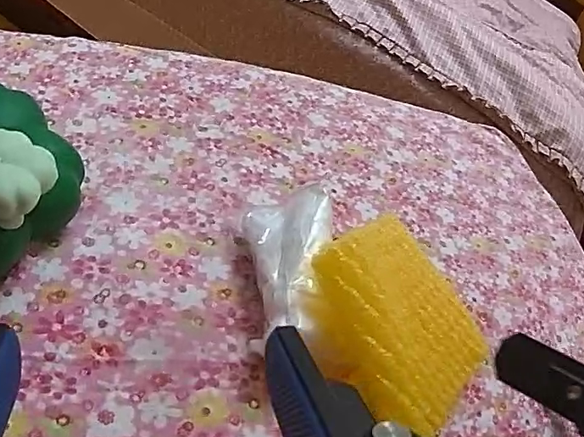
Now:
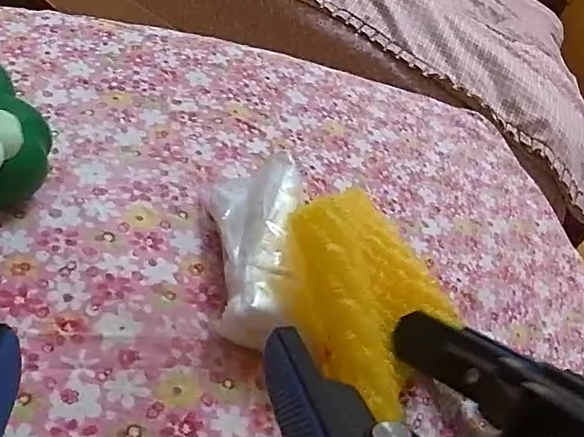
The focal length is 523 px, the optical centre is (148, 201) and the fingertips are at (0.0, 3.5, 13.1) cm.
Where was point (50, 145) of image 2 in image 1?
[82, 175]
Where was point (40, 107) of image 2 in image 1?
[70, 136]
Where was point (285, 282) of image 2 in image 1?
[318, 305]
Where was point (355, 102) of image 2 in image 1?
[375, 123]
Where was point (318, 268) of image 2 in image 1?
[339, 294]
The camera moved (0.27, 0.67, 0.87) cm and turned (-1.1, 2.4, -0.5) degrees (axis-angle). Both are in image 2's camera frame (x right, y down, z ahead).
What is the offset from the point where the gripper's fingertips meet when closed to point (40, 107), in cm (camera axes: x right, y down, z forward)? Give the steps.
Match in image 1: (70, 136)
Lens distortion: too large to triangulate
Depth by eye ≈ 22.0 cm
Right of the camera ≈ -4.7 cm
Down from the camera ≈ -4.1 cm
From the fingertips = (right, down, depth) − fingertips = (-4.7, -4.1, 22.0) − (0.0, 3.5, 13.1) = (-4.7, -7.6, 8.9) cm
Between the fingers? no
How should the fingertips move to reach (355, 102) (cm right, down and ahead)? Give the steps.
Match in image 1: (375, 123)
Lens distortion: large, but it has little effect on this depth
Without the rotation = (375, 123) rotated by (1.1, -2.4, 0.5) degrees = (351, 116)
Parallax in y = 116 − 102 = 14 px
Pixels from centre = 116 − 201 = -85 px
Depth = (focal length × move down − pixels from centre × move ahead) / parallax = (523 × 0.67 − (-85) × 0.87) / 14 = (350.41 − (-73.95)) / 14 = 424.36 / 14 = 30.3 cm
Right of the camera ≈ 12.8 cm
Down from the camera ≈ -6.1 cm
From the fingertips = (right, down, depth) − fingertips = (12.8, -6.1, 30.3) − (0.0, 3.5, 13.1) = (12.8, -9.6, 17.2) cm
Between the fingers? no
